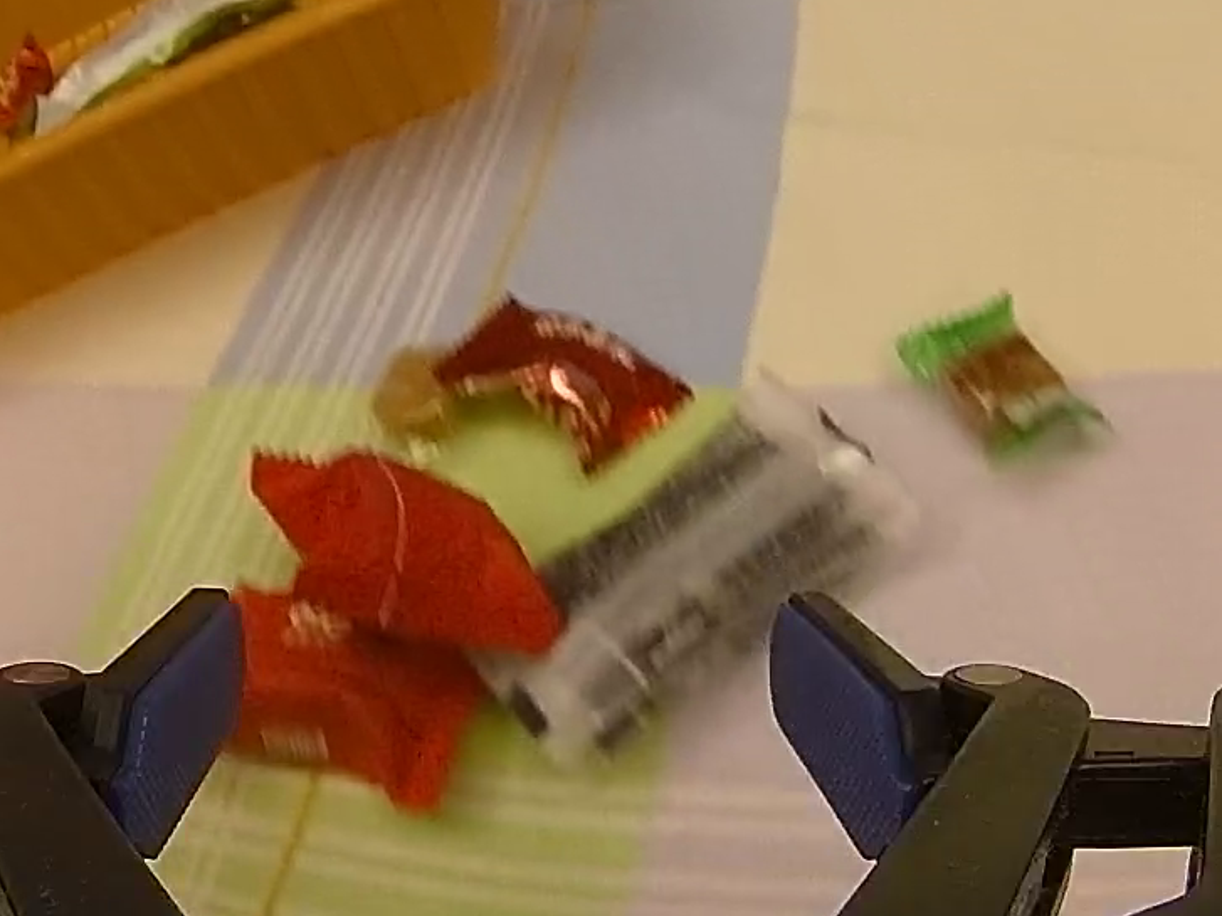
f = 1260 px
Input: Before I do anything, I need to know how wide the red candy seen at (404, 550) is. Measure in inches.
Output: Roughly 1.3 in.
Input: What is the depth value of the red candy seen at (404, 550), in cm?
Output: That's 23.4 cm.
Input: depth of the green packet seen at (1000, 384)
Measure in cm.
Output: Approximately 25.1 cm.
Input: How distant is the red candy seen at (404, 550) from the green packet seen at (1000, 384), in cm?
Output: Around 12.8 cm, point to point.
